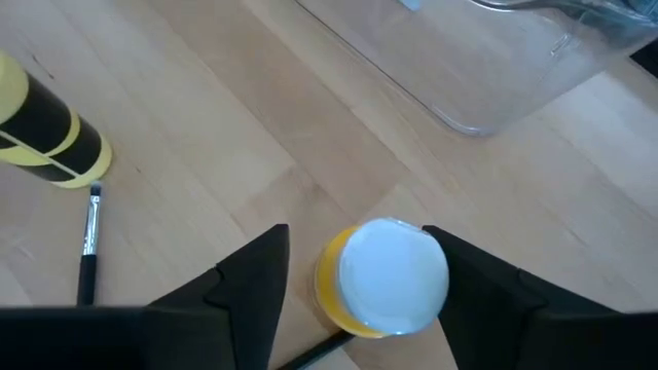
the point at column 555, row 171 depth (inches): 8
lens-to-point at column 217, row 50 distance (inches): 8
viewer distance to the point at column 95, row 289 (inches): 6
Distance (the point at column 519, row 141, the point at column 379, row 254) (inches): 7
the point at column 519, row 141 z distance from camera (inches): 8
